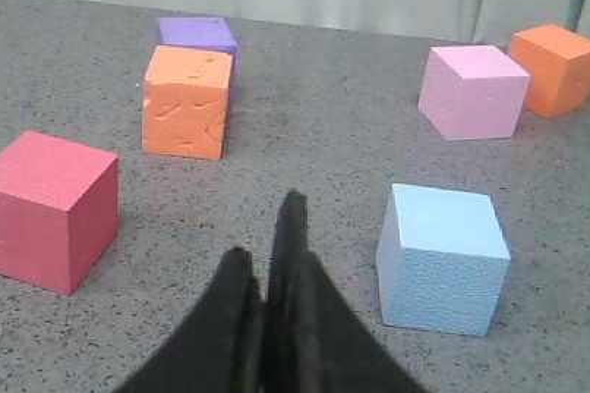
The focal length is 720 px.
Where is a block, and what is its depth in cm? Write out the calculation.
Position in the image: (44, 200)
Edges: (21, 279), (61, 140)
Size in pixels = √((61 − 21)² + (279 − 140)²) = 145 px
Physical size ≈ 8.3 cm
Depth = focal length × physical size ÷ size in pixels = 720 × 8.3 ÷ 145 = 41.2 cm
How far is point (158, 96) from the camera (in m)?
0.52
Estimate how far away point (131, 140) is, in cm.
55.6
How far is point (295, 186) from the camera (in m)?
0.52
